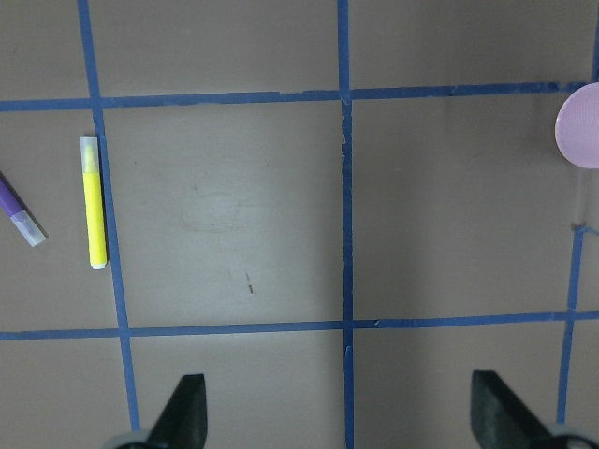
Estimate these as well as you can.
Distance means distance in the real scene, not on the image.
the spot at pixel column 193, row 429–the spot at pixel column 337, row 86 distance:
0.355 meters
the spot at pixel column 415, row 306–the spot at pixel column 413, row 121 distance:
0.195 meters
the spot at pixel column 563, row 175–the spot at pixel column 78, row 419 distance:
0.590 meters
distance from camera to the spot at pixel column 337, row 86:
0.418 meters
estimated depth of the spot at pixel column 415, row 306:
0.469 meters
